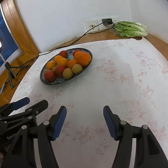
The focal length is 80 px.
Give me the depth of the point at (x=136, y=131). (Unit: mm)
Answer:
58 millimetres
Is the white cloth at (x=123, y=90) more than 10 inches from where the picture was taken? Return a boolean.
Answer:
false
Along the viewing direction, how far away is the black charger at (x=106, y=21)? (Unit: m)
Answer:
0.346 metres
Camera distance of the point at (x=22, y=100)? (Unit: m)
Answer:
0.152 metres
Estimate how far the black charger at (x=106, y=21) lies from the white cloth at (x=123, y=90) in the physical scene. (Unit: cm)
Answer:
43.4 centimetres
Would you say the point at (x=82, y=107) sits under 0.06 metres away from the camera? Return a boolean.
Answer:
false
